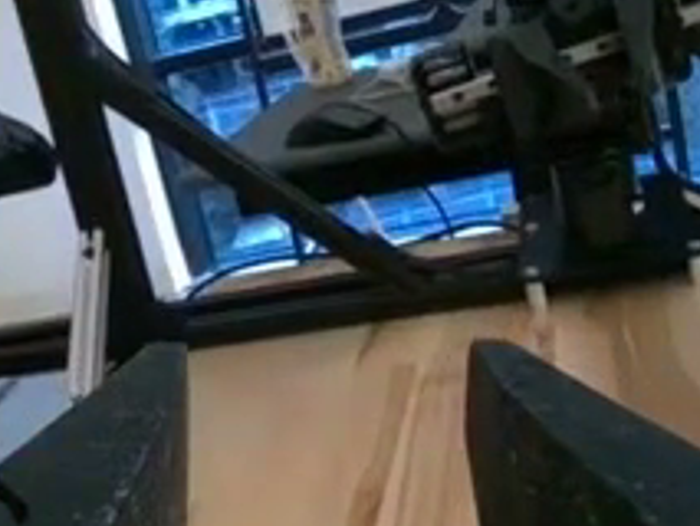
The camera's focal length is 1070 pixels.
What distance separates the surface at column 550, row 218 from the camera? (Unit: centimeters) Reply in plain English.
Close to 81.2 centimetres.

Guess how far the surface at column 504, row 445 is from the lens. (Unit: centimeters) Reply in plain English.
Around 9.5 centimetres.

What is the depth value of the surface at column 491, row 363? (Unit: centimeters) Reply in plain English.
Its depth is about 10.2 centimetres.

